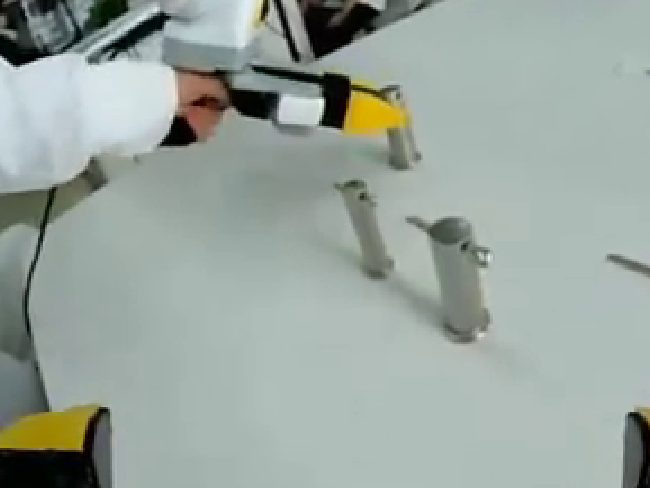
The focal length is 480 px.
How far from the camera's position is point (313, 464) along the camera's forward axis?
20.2 cm

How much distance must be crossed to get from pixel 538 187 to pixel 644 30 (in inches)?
15.70

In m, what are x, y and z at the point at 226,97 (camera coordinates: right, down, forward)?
(-0.071, -0.102, 0.321)

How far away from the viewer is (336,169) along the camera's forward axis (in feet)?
1.344

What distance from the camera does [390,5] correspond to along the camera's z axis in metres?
2.391

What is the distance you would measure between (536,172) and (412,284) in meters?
0.135

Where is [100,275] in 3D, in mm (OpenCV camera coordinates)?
(-201, 31, 392)

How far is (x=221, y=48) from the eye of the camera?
29.5 centimetres

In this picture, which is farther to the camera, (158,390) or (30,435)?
(158,390)

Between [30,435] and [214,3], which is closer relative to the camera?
[30,435]

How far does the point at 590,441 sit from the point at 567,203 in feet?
0.554

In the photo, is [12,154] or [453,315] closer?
[453,315]

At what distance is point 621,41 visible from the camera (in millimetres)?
461

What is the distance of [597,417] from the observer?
0.564 ft

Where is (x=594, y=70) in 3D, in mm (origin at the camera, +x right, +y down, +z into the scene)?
(285, -179, 421)

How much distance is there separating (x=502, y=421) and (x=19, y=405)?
31.0 cm

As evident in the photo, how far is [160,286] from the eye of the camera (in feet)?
1.150

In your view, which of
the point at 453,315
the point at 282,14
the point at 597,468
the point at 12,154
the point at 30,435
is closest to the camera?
the point at 30,435

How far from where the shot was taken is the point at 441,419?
7.91 inches

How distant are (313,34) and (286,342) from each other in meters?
2.279

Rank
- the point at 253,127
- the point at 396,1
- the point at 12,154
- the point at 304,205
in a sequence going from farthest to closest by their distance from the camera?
the point at 396,1, the point at 253,127, the point at 304,205, the point at 12,154

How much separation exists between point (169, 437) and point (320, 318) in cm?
11.1

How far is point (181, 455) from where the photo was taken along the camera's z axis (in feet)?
0.737
